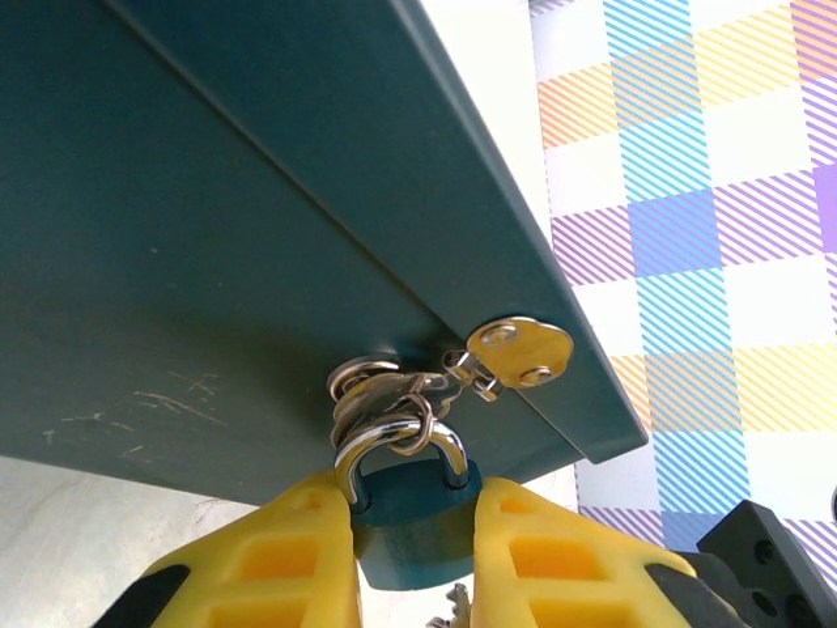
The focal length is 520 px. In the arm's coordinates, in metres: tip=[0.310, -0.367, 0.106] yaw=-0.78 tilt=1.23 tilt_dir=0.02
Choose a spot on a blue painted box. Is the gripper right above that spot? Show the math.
Blue painted box: at (196, 262)
Spot straight below the gripper: (120, 499)
Gap right in the picture ≈ -0.051 m (measured in the arm's xy plane; from this camera angle, the point appears right of the landing spot)
Gap up in the picture ≈ 0.031 m
Picture right, in the arm's axes = (cos(yaw), sin(yaw)) = (cos(-0.78), sin(-0.78)) = (0.711, -0.703)
Picture up, in the arm's axes = (-sin(yaw), cos(yaw)) = (0.703, 0.711)
Move = gap right × picture right + gap up × picture up = -0.051 × (0.711, -0.703) + 0.031 × (0.703, 0.711) = (-0.014, 0.058) m
New position = tip + move = (0.310, -0.367) + (-0.014, 0.058) = (0.296, -0.309) m
Length of the move = √((-0.014)² + 0.058²) = 0.060 m
Lined up (within 0.02 m)? 0.060 ≥ 0.02, so no
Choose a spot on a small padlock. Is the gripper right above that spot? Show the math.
Small padlock: at (408, 523)
Spot straight below the gripper: (120, 499)
Gap right in the picture ≈ -0.013 m (measured in the arm's xy plane; from this camera angle, the point appears right of the landing spot)
Gap up in the picture ≈ -0.001 m
Picture right, in the arm's axes = (cos(yaw), sin(yaw)) = (cos(-0.78), sin(-0.78)) = (0.711, -0.703)
Picture up, in the arm's axes = (-sin(yaw), cos(yaw)) = (0.703, 0.711)
Move = gap right × picture right + gap up × picture up = -0.013 × (0.711, -0.703) + (-0.001) × (0.703, 0.711) = (-0.010, 0.008) m
New position = tip + move = (0.310, -0.367) + (-0.010, 0.008) = (0.300, -0.359) m
Length of the move = √((-0.010)² + 0.008²) = 0.013 m
Lined up (within 0.02 m)? 0.013 < 0.02, so yes
